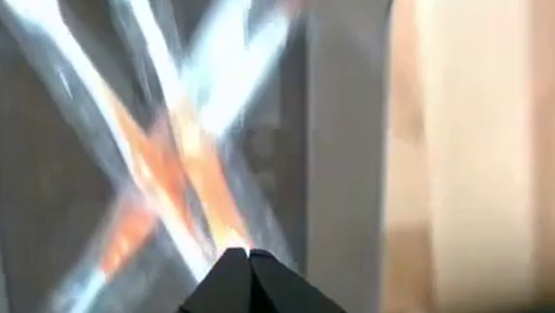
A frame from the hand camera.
* **the spot at pixel (3,74) depth value:** 0.165 metres
* **Distance (the spot at pixel (3,74), the spot at pixel (115,106)):** 0.042 metres
* **the spot at pixel (339,12) depth value:** 0.188 metres
